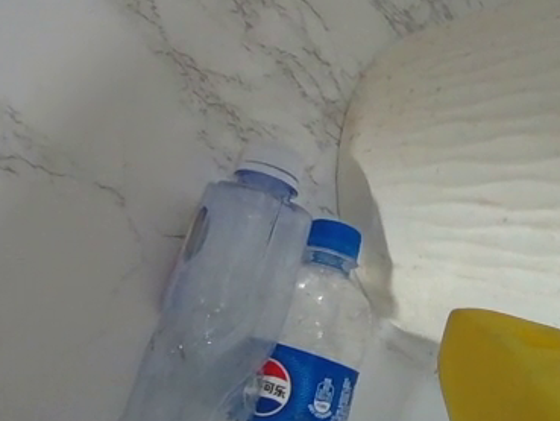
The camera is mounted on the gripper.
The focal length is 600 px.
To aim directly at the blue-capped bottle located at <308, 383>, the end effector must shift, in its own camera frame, down.
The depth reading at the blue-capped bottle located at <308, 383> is 11 inches.
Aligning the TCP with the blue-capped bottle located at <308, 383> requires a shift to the right.
